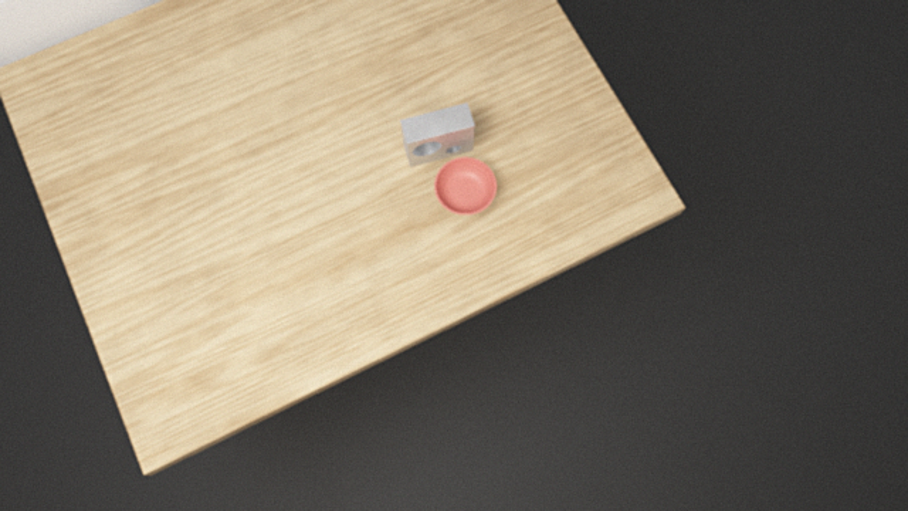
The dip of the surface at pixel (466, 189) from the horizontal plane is 0 deg.
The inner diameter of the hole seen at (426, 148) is 4.2 cm.
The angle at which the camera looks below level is 73 deg.
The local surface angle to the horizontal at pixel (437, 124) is 0 deg.
